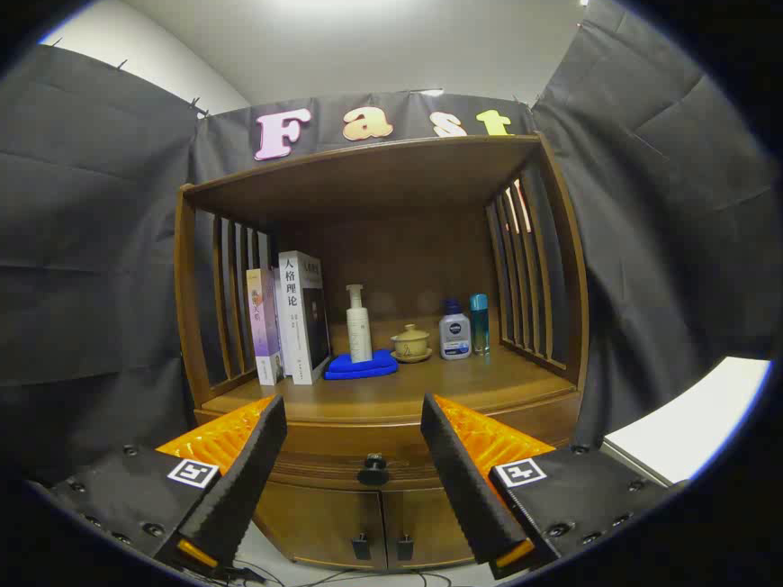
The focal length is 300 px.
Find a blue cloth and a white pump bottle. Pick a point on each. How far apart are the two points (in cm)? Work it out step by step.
Blue cloth: at (378, 366), depth ≈ 51.7 cm
White pump bottle: at (355, 314), depth ≈ 58.4 cm
Gap across the image ≈ 11.2 cm
Depth gap = 58.4 - 51.7 = 6.7 cm
Total distance = sqrt(gap across the image^2 + depth gap^2) = sqrt(11.2^2 + 6.7^2) = 13.1 cm
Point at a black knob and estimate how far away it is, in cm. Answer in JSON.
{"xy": [374, 476], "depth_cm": 29.0}
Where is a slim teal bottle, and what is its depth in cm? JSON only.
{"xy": [479, 301], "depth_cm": 55.2}
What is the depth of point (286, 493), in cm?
31.3
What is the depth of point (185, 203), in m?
0.400
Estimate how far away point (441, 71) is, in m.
1.854
